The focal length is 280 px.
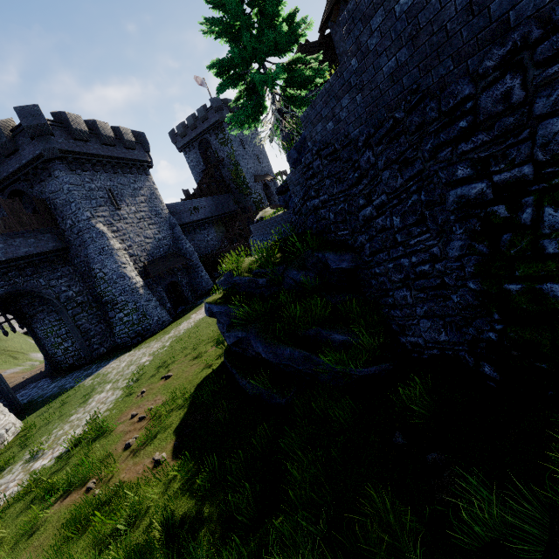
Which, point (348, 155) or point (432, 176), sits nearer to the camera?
point (432, 176)

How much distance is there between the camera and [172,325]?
21953 millimetres

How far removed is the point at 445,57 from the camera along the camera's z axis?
12.9 feet

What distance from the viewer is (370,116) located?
5.72 metres

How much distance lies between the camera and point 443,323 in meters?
5.14

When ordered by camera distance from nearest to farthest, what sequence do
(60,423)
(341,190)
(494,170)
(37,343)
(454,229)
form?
(494,170) → (454,229) → (341,190) → (60,423) → (37,343)

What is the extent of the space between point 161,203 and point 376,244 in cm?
2697

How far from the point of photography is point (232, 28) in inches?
441

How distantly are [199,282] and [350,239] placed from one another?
24.0 metres

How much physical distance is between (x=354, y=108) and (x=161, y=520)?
31.0 ft

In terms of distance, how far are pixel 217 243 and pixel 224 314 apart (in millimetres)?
30003

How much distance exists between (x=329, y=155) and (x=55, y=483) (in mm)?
12145

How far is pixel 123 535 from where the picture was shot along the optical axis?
5.80 metres

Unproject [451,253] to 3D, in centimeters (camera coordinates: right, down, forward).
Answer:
(279, -42, 455)

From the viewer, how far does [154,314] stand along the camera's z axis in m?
22.1

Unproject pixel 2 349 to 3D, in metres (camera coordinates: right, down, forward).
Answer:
(-35.72, 9.06, 36.00)

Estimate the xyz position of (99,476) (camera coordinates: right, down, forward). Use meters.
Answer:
(-4.86, 5.31, 7.54)

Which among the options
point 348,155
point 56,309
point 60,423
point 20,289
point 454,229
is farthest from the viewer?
point 56,309

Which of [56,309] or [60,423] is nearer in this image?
[60,423]

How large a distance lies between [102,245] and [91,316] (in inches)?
224

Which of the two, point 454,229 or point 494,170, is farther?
point 454,229

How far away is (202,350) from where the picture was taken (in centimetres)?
1425

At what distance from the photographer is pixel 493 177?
3693 millimetres
